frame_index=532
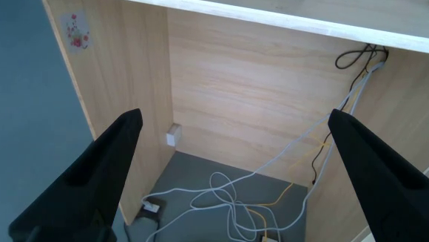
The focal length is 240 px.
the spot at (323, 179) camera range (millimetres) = 1011
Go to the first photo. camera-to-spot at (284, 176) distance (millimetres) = 1240
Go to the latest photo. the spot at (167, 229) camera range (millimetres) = 1072
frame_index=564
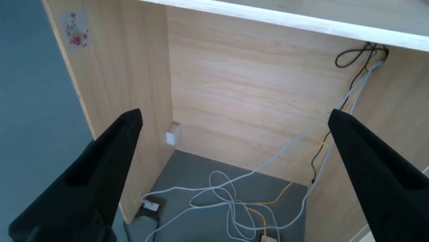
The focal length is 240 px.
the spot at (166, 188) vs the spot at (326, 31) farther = spot at (166, 188)
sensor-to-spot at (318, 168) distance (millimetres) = 1098
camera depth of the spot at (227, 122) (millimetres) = 1132
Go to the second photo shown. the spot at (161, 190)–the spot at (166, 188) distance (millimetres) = 23
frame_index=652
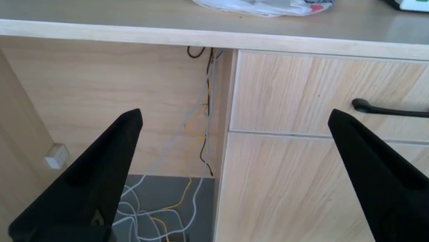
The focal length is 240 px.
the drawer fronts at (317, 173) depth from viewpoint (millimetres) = 425
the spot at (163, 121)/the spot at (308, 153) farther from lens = spot at (163, 121)
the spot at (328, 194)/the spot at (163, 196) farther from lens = spot at (163, 196)
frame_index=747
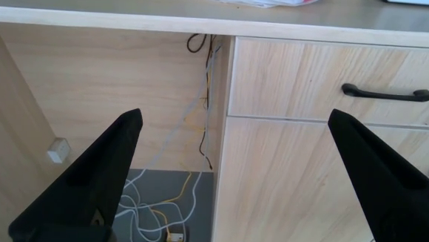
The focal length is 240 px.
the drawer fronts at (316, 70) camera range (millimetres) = 333
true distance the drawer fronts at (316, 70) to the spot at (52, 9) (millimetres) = 343
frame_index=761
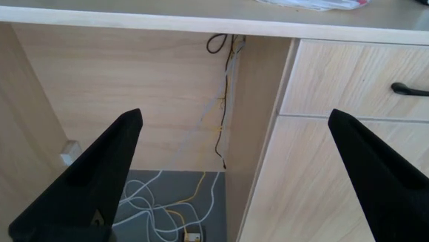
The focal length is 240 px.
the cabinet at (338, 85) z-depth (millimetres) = 368
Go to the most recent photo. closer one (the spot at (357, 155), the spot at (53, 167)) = spot at (357, 155)
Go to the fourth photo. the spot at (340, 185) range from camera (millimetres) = 506
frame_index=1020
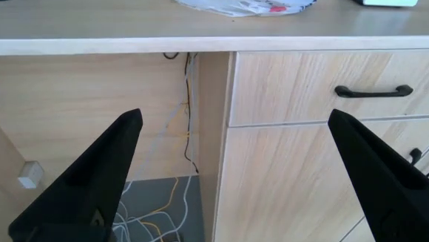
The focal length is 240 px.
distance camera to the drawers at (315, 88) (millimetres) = 364
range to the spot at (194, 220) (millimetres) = 1085
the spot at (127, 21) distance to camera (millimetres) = 323
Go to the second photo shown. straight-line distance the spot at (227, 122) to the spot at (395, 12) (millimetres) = 798
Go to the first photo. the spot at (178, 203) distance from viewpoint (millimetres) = 1152
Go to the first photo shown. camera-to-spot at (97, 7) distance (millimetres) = 596
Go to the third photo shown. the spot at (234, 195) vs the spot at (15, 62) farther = spot at (15, 62)
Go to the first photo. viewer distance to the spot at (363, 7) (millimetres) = 411
